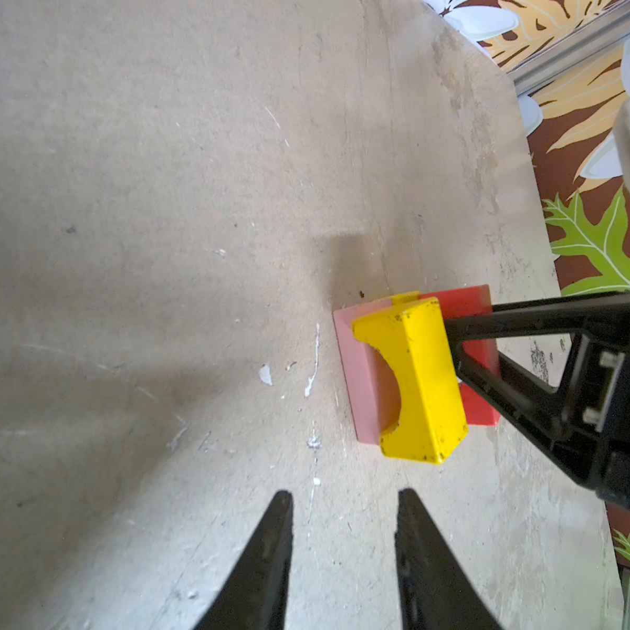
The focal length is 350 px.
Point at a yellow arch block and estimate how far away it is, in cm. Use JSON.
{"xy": [405, 331], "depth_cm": 13.4}
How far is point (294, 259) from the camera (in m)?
0.16
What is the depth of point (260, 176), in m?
0.15
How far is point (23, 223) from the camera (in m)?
0.09
